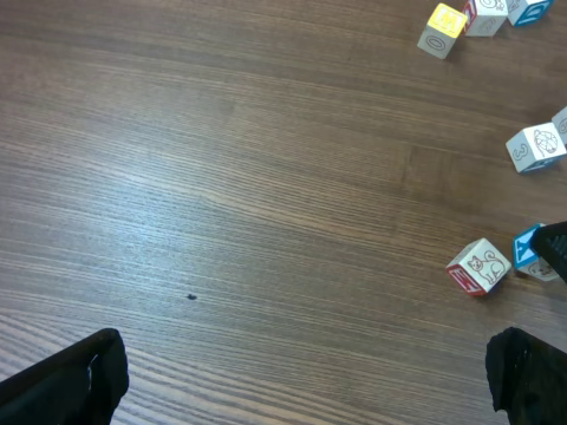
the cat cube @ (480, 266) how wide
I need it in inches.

That'd be about 1.5 inches.

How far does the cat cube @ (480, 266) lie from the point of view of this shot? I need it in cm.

Looks like 28.5 centimeters.

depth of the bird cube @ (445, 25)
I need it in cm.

It's roughly 34.5 centimeters from the lens.

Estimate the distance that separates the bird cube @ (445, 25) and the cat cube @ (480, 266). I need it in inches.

Roughly 8.6 inches.

